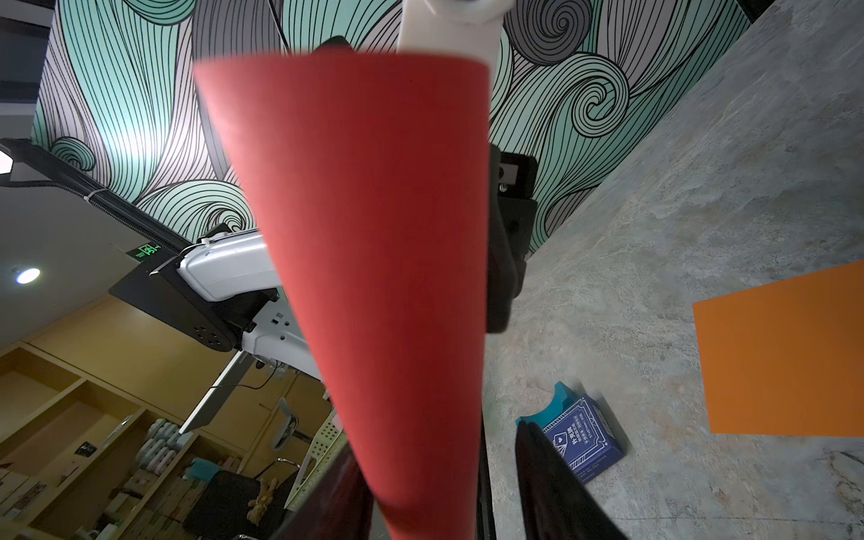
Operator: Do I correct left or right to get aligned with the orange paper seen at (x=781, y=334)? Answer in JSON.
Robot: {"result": "right"}
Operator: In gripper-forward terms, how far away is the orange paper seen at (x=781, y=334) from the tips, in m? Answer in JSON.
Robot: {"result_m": 0.123}
